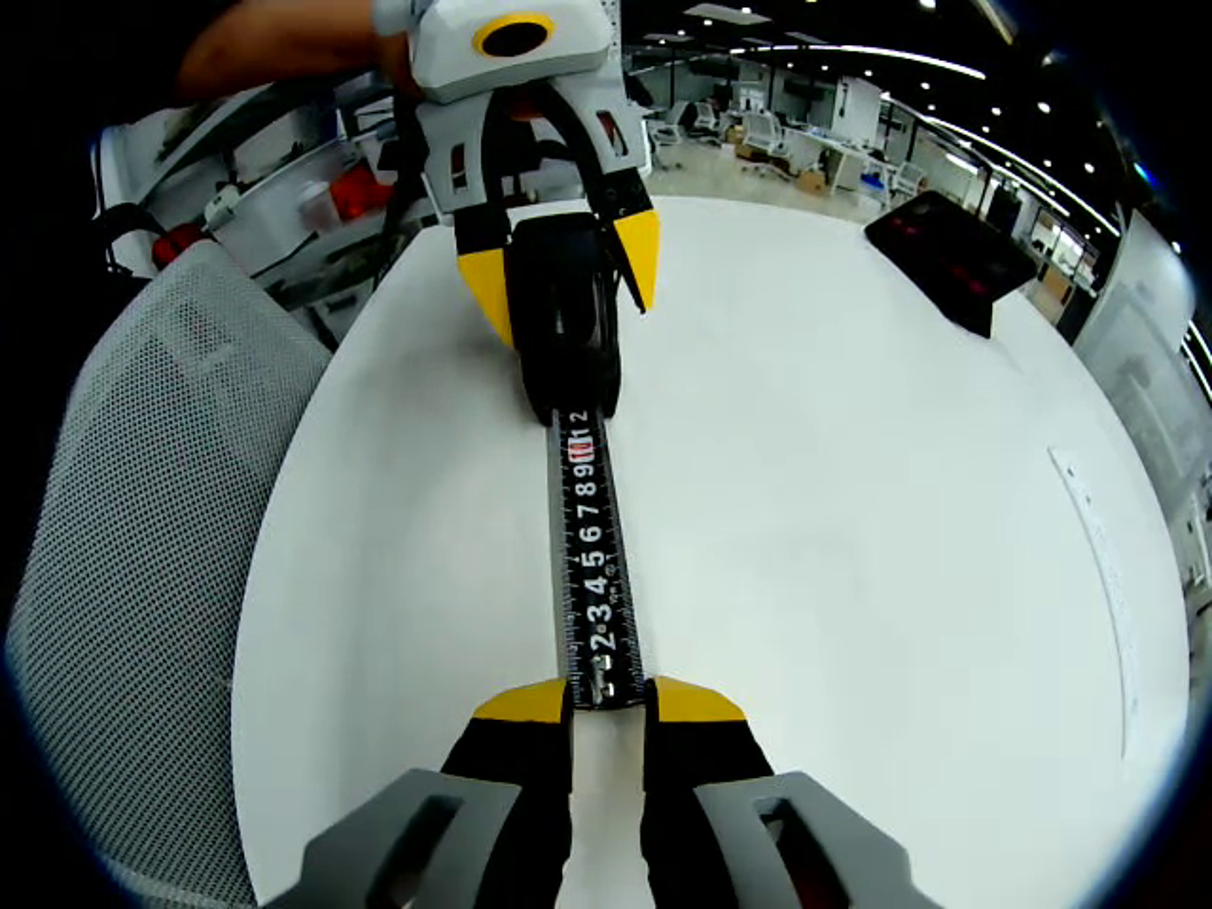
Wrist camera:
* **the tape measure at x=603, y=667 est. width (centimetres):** 2.4
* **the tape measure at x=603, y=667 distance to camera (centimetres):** 11.7
